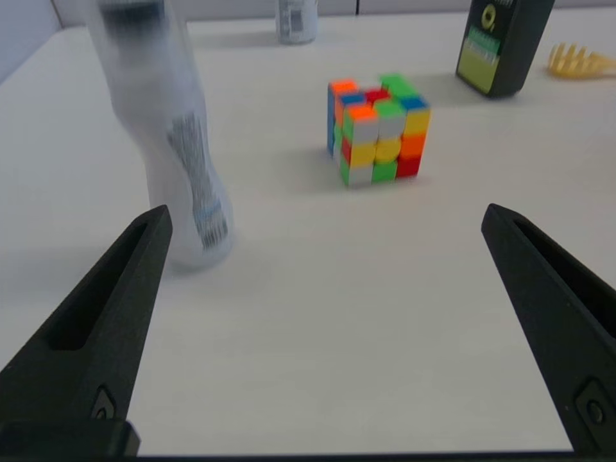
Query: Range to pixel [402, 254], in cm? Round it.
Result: 26 cm
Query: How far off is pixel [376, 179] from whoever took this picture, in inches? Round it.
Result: 12 in
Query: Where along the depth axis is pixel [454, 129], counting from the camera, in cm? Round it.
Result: 36 cm
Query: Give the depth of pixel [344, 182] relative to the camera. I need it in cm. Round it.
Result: 31 cm
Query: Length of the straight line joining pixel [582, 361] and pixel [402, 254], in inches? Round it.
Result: 7 in
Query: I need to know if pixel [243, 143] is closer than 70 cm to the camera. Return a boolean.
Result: true
